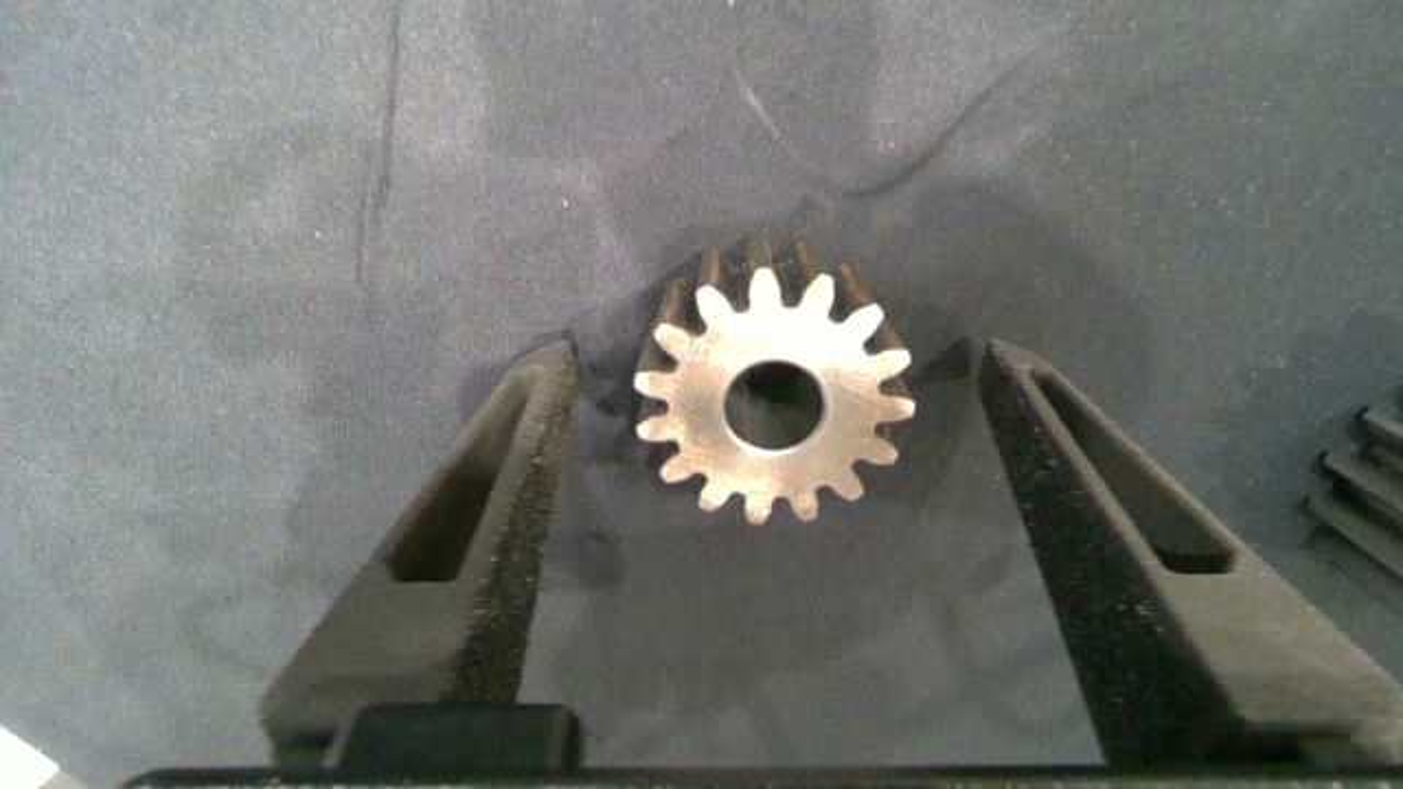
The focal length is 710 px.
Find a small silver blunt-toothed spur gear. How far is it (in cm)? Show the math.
Position in the image: (761, 435)
Edge pixels: (652, 338), (884, 425)
Span in the image = √((884 - 652)² + (425 - 338)²) = 248 px
True span ≈ 3.6 cm
Depth = focal length · true span / span in the image = 710 · 3.6 / 248 = 10.3 cm
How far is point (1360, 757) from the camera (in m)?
0.062
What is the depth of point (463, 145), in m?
0.112
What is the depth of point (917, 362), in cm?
12.6
